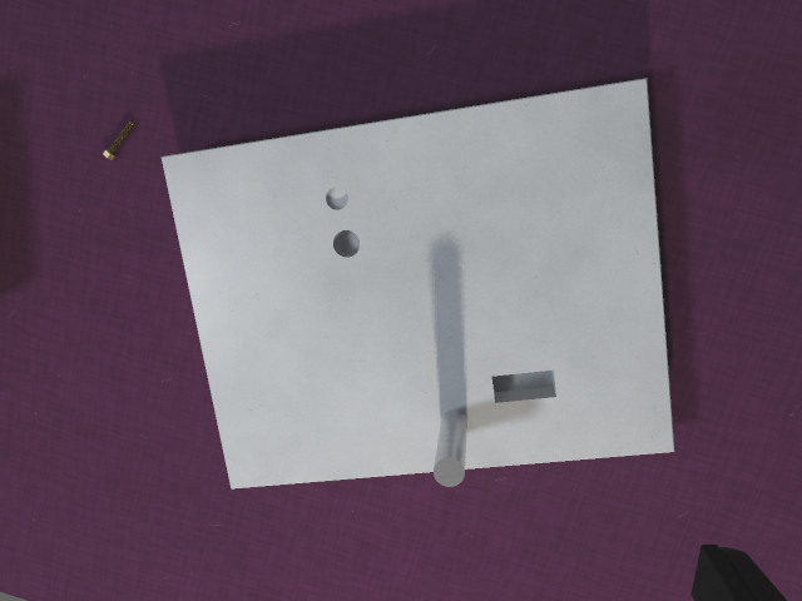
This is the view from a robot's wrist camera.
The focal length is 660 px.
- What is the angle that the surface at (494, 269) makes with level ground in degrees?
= 0
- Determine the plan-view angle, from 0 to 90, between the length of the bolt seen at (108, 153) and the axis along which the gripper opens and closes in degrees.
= 49
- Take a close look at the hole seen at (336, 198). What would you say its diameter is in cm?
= 1.0
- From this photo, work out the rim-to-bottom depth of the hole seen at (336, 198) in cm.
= 0.3
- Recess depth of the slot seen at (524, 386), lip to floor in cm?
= 1.4
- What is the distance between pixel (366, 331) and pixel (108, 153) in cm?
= 14.9
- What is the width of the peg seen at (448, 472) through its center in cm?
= 1.2
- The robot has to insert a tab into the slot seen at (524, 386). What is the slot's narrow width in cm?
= 1.2
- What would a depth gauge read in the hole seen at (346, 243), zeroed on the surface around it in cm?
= 0.9
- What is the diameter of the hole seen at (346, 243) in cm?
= 1.2
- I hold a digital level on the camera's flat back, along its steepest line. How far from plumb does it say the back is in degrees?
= 76
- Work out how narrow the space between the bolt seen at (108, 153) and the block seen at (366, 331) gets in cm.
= 2.8
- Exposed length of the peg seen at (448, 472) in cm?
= 4.9
